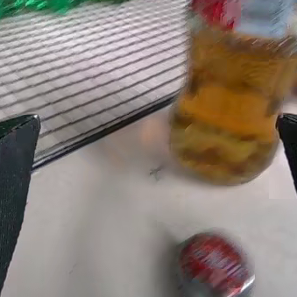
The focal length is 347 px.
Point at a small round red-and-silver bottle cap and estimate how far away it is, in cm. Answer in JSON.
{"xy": [215, 271], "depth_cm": 11.9}
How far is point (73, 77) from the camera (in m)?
0.228
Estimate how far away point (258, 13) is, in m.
0.120
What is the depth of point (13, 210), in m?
0.080
